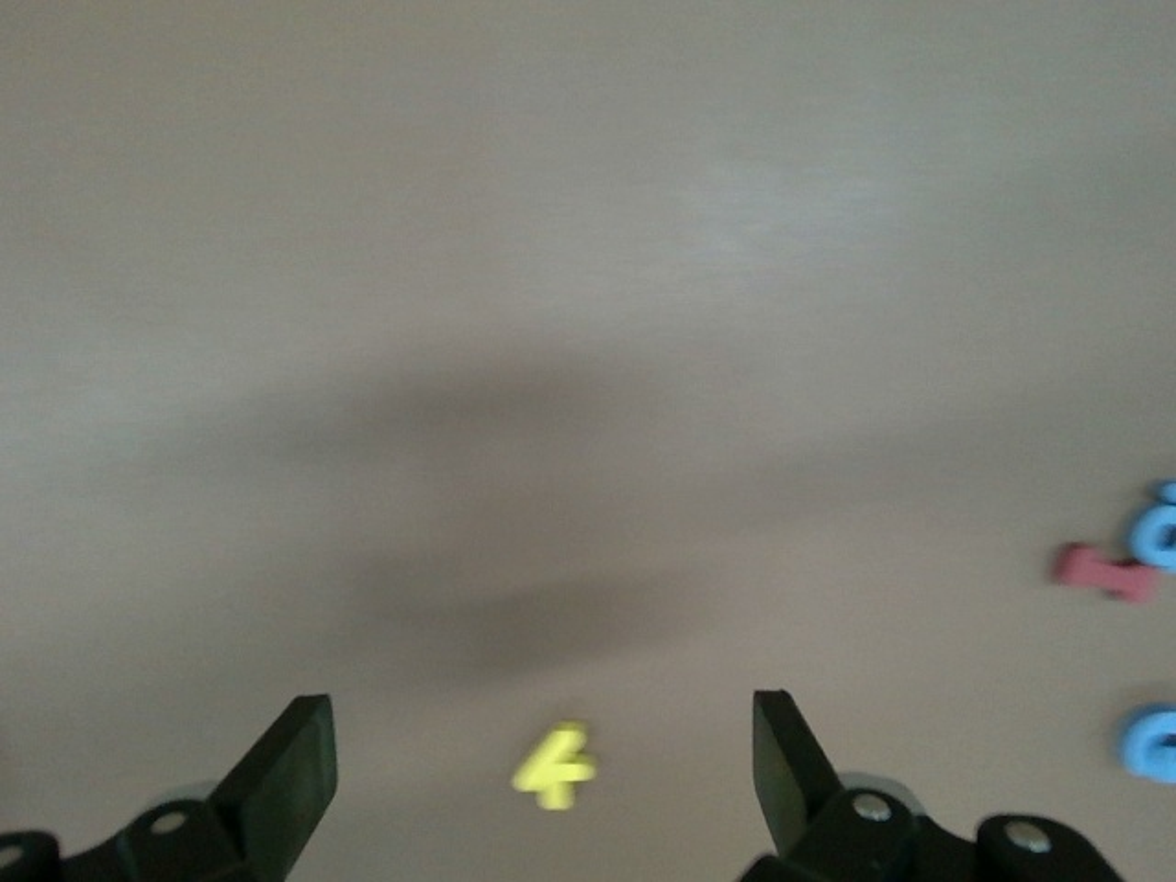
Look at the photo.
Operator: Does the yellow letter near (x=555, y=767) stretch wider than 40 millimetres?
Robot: no
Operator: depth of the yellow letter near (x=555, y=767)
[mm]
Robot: 290
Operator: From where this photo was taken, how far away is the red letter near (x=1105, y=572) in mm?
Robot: 271
